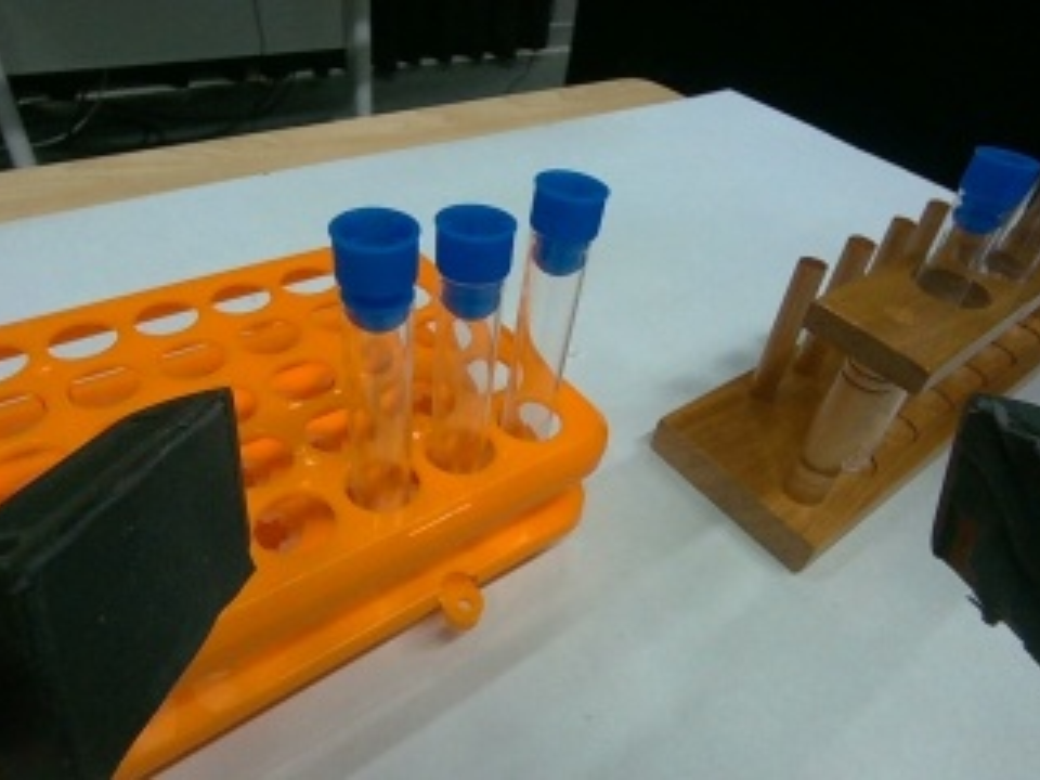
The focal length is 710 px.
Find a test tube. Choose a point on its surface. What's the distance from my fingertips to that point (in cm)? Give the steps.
Where the fingertips would meet: at (583, 437), depth ≈ 11.4 cm
Test tube: at (567, 193), depth ≈ 15.1 cm
Ahead = object depth - fingertip depth = 15.1 - 11.4 = 3.7 cm
Right of the fingertips ≈ 0.0 cm
Down from the fingertips ≈ -5.0 cm
Straight-line distance = sqrt(ahead^2 + right^2 + down^2) = sqrt(3.7^2 + 0.0^2 + (-5.0)^2) = 6.2 cm
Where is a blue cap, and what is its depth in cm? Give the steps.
Position in the image: (372, 232)
Edge pixels: (373, 209), (373, 329)
Apparent size = 329 - 209 = 120 px
Physical size ≈ 2.2 cm
Distance = focal length * physical size / apparent size = 710 * 2.2 / 120 = 13.0 cm
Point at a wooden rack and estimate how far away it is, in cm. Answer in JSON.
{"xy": [859, 433], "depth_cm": 20.8}
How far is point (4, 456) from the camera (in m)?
0.164
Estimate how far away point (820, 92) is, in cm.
106.5
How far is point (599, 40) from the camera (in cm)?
144.5
